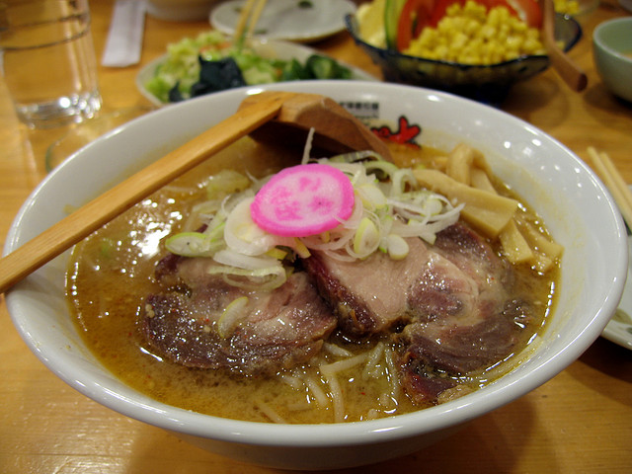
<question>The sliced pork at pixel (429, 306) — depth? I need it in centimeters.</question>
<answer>That's 26.0 cm.</answer>
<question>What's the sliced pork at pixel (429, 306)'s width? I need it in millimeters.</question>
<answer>My estimate is 66 mm.</answer>
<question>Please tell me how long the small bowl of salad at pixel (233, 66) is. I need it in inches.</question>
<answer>Maybe 6.4 in.</answer>
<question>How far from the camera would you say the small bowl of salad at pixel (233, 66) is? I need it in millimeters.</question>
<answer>The depth is 453 mm.</answer>
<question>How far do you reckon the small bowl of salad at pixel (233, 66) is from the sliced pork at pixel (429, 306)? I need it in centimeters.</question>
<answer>The distance is about 25.7 cm.</answer>
